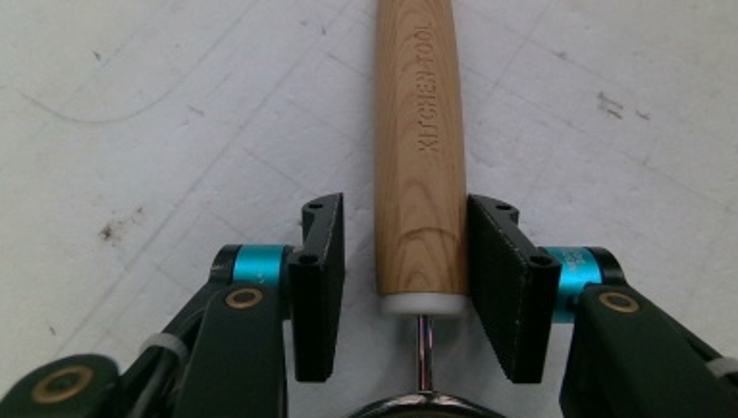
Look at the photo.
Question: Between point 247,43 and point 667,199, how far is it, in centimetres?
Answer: 13.2 centimetres.

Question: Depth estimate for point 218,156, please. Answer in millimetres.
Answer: 120 millimetres.

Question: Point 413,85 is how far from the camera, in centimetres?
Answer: 9.3 centimetres.

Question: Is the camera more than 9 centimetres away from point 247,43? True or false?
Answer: True.

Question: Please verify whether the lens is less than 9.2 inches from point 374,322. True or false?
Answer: True.

